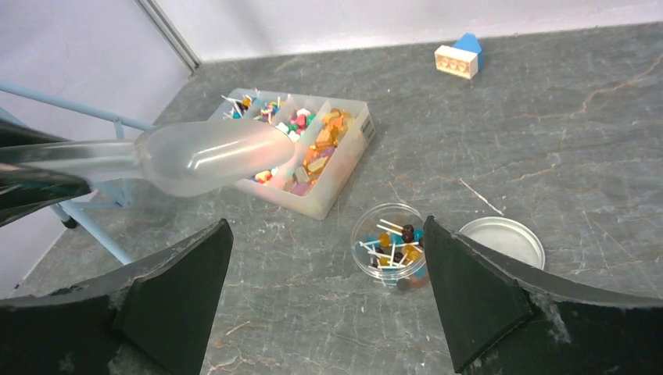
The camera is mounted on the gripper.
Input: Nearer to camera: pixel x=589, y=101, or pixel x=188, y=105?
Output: The closer one is pixel x=589, y=101.
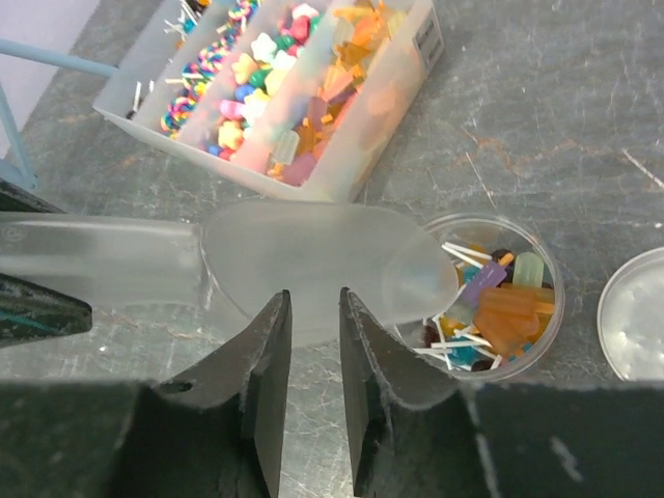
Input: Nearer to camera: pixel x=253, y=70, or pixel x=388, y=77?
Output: The closer one is pixel x=388, y=77.
